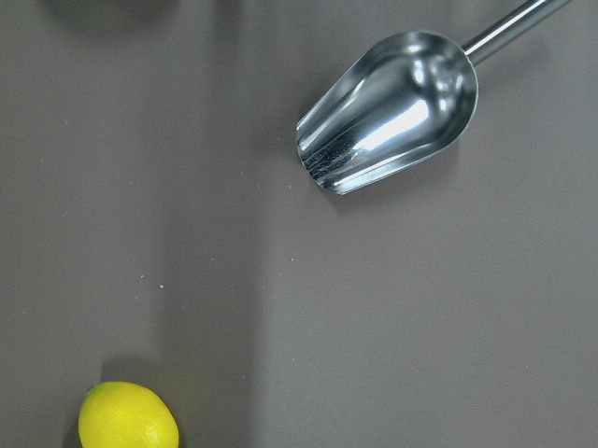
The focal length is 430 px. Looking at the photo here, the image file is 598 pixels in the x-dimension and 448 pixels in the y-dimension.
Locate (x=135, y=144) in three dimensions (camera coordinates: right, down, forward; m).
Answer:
(-0.146, -0.070, 0.384)

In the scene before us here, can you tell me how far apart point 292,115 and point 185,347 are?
0.746 feet

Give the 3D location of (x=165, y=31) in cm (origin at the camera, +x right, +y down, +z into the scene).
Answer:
(-11.9, -16.9, 38.1)

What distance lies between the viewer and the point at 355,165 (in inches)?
14.11

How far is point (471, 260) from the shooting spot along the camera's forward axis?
373mm

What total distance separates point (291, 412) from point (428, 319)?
146mm

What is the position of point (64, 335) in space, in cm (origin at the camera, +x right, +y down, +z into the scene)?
(-21.3, 10.3, 39.1)

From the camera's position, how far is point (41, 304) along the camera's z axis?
1.284ft

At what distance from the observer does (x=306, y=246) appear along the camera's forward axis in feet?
1.245

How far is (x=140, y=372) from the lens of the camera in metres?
0.389

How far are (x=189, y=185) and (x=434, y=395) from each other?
0.284m

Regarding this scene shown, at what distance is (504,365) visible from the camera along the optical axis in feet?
1.227

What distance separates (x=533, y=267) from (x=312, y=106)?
233 mm

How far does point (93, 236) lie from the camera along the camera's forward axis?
1.272ft

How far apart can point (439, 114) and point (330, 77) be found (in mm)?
99

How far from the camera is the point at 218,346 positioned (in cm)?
38.5

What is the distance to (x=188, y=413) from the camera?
1.272 ft

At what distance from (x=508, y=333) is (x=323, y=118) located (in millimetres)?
244
